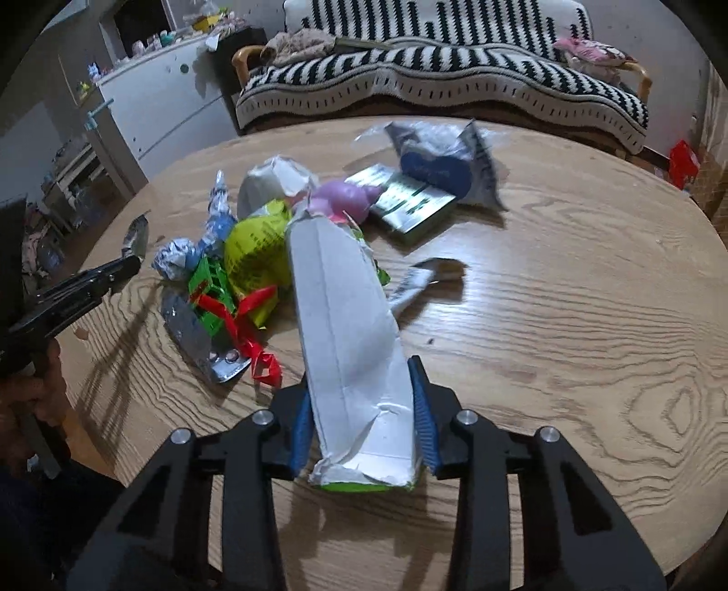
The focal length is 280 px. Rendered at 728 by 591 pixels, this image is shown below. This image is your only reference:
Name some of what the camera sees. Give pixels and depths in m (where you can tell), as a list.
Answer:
- lime-green bag [255, 246]: 0.160 m
- torn white-and-green carton [341, 309]: 0.101 m
- silver blister pack [196, 337]: 0.158 m
- blue-and-clear bag [442, 159]
- flat foil box [405, 205]: 0.213 m
- purple toy [346, 200]: 0.196 m

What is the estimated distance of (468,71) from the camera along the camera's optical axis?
0.614 meters

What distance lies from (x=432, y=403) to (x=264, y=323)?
5.52 inches

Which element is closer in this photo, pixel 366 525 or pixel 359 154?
pixel 366 525

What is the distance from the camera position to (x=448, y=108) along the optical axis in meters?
0.732

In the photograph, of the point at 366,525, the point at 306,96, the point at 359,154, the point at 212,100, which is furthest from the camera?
the point at 212,100

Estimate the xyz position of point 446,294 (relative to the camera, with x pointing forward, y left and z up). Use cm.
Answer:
(18.0, -5.4, 0.2)

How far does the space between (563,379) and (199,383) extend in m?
0.244

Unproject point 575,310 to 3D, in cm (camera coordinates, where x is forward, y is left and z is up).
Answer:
(15.5, -14.7, -0.9)

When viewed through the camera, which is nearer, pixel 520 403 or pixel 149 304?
pixel 520 403

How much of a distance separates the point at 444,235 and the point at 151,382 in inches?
10.70

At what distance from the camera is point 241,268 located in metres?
0.164

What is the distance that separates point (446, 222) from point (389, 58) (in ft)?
2.828

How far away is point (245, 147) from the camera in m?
0.398

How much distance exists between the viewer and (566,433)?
0.378 feet

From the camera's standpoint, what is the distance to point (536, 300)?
16.6 cm

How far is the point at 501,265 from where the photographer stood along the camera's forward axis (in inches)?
7.32

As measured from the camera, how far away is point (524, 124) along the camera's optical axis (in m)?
0.692
